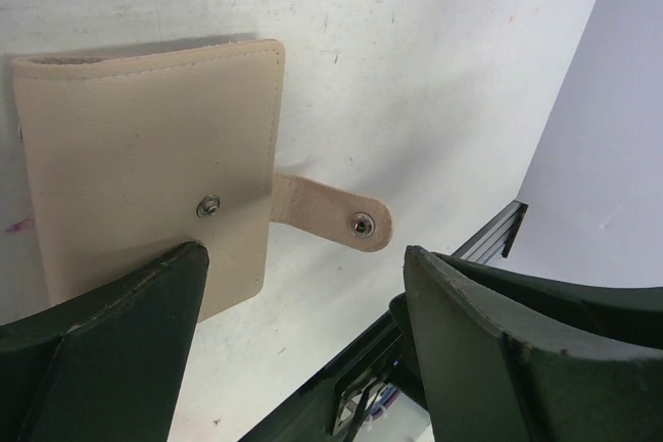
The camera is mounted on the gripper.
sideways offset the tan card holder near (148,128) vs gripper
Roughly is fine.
left 4 cm
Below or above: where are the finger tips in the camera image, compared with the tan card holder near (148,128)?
below
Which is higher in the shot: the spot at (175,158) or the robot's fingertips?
the spot at (175,158)
